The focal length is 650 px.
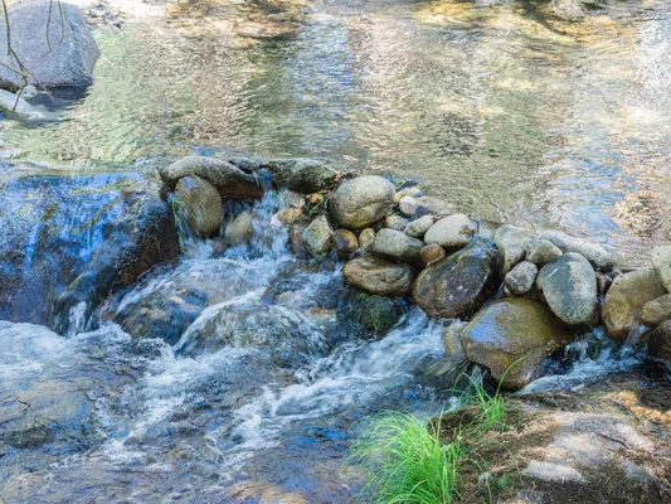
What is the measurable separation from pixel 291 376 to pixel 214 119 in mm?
3845

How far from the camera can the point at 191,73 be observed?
851 centimetres

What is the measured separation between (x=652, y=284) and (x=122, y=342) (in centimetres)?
353

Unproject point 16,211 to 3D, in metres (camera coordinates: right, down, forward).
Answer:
(-2.61, -0.33, 5.28)

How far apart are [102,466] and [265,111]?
4.84 meters

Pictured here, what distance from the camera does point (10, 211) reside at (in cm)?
527

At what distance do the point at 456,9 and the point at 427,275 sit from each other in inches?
332

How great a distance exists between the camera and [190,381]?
13.5 feet

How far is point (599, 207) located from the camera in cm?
539

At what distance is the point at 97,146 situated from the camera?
644 centimetres

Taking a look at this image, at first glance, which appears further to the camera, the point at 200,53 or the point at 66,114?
the point at 200,53

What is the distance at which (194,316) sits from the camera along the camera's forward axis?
15.5 ft

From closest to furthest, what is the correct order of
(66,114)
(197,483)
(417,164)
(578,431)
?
(578,431)
(197,483)
(417,164)
(66,114)

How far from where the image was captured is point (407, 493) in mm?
2480

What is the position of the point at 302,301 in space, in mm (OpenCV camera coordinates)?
(-245, 372, 4835)

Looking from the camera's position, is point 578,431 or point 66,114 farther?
point 66,114

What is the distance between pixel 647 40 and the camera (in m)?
9.70

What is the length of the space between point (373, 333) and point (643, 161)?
3343 mm

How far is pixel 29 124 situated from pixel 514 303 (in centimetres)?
562

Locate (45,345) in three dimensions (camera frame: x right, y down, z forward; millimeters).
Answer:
(-2044, 662, 4556)

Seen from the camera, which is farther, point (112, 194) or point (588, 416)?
point (112, 194)

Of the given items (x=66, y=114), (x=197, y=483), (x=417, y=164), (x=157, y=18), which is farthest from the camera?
(x=157, y=18)

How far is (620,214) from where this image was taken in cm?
528
